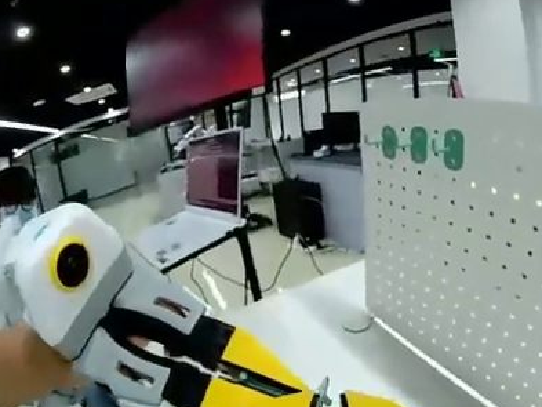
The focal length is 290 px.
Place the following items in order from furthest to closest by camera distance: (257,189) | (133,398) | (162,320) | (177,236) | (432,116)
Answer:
(257,189)
(177,236)
(432,116)
(162,320)
(133,398)

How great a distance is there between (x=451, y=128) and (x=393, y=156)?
0.331 ft

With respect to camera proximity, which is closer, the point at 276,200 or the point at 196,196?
the point at 196,196

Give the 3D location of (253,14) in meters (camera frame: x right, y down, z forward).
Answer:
(-0.056, -0.383, 0.499)

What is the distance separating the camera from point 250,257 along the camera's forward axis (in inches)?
36.99

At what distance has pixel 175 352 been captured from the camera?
14.6 centimetres

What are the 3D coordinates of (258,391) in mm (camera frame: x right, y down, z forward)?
(-10, 90, 122)

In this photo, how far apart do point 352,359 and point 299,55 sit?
5.468m

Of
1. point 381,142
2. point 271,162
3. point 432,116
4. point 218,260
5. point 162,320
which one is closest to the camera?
point 162,320

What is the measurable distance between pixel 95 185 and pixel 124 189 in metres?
0.664

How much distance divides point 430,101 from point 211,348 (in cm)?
31.3

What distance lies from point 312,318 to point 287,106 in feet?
18.727

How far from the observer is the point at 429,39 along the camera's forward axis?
9.656 ft

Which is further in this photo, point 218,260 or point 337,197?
point 218,260

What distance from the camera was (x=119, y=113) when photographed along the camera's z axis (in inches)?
210.81

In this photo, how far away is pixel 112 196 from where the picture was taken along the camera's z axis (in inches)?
207.31

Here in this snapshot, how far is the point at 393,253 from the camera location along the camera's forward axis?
0.391 meters

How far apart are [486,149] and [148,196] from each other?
5431 millimetres

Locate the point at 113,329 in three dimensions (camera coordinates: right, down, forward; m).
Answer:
(-0.100, 0.069, 0.147)

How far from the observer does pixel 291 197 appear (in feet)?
8.852

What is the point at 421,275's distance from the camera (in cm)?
34.2

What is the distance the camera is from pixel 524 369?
0.187 metres

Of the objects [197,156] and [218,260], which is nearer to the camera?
[197,156]
